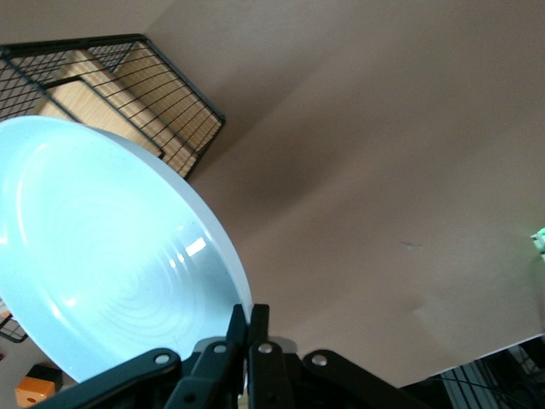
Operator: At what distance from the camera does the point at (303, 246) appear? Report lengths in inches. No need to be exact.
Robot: 23 in.
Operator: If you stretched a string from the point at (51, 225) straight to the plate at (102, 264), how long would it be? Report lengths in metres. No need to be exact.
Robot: 0.04 m.
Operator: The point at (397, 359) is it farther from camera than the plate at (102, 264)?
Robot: Yes.
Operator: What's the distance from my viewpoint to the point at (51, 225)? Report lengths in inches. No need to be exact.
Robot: 8 in.
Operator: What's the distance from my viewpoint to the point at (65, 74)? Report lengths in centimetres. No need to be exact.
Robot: 33 cm.
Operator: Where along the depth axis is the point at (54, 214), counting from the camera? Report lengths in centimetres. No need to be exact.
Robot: 19 cm.
